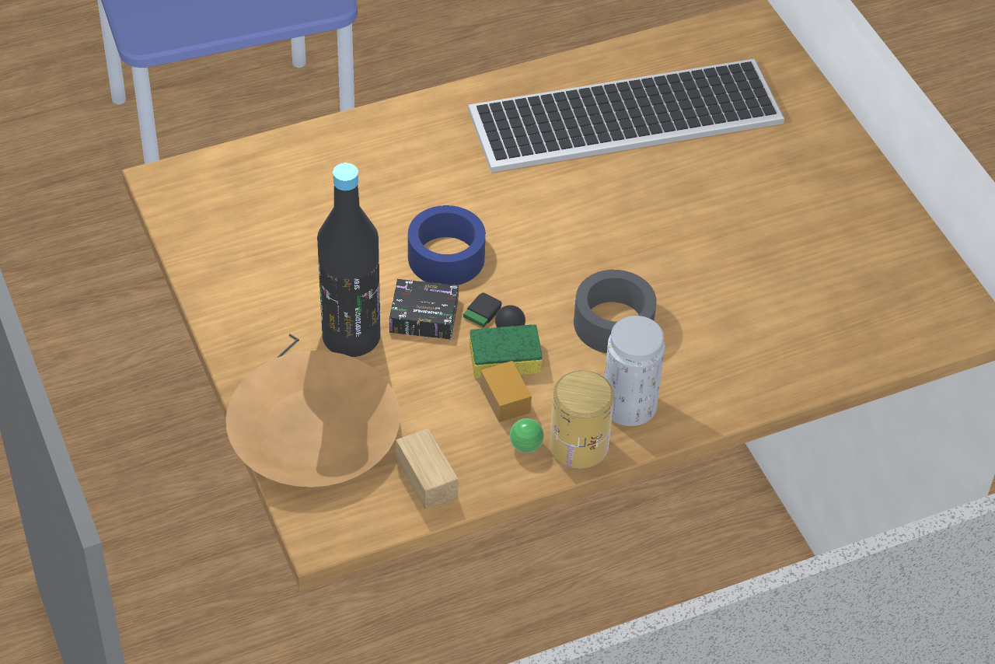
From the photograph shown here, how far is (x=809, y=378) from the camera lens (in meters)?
2.793

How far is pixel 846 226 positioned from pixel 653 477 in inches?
37.86

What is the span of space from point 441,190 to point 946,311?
0.706m

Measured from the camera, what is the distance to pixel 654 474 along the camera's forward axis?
12.549 ft

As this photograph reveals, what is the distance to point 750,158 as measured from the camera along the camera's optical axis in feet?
10.018

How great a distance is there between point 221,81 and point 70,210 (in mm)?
459

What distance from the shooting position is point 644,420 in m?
2.725

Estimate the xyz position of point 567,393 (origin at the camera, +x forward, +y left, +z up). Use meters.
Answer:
(2.624, -0.085, -0.074)

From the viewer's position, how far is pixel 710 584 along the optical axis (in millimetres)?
3676

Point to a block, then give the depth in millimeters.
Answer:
(505, 391), 2721 millimeters

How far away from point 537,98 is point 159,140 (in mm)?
1442

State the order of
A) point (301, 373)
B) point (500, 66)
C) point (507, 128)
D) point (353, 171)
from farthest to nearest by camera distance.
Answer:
point (500, 66) → point (507, 128) → point (301, 373) → point (353, 171)

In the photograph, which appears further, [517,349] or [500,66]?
[500,66]

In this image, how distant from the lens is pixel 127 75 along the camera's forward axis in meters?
4.457

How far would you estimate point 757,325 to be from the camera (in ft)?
9.350

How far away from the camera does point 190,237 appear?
9.593ft

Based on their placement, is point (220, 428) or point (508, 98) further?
point (220, 428)

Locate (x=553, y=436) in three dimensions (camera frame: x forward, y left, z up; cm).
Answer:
(266.8, -7.0, -12.9)
